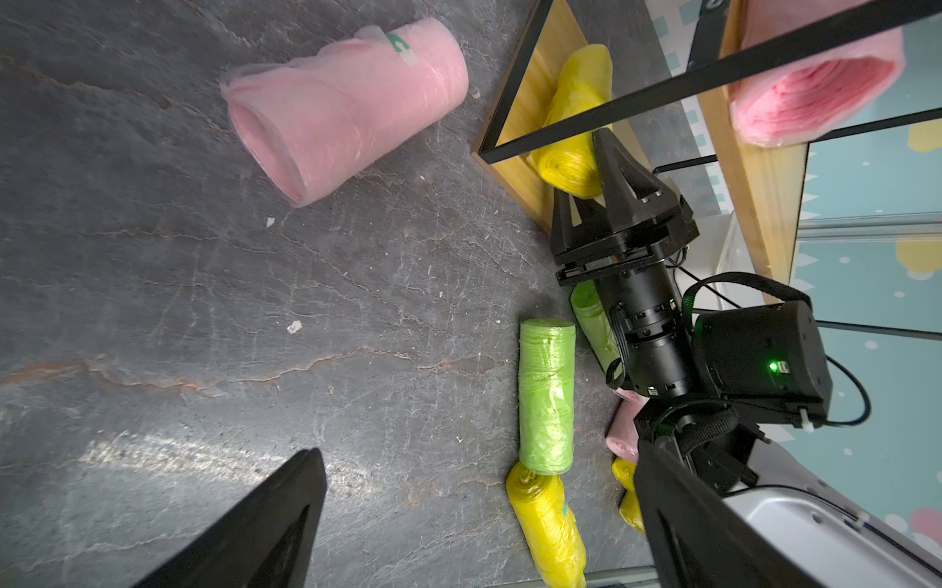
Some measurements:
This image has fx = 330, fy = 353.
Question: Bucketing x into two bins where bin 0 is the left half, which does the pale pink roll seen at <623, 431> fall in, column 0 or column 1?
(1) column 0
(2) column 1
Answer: 2

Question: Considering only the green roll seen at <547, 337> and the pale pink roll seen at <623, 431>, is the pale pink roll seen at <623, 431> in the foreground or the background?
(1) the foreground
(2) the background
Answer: 2

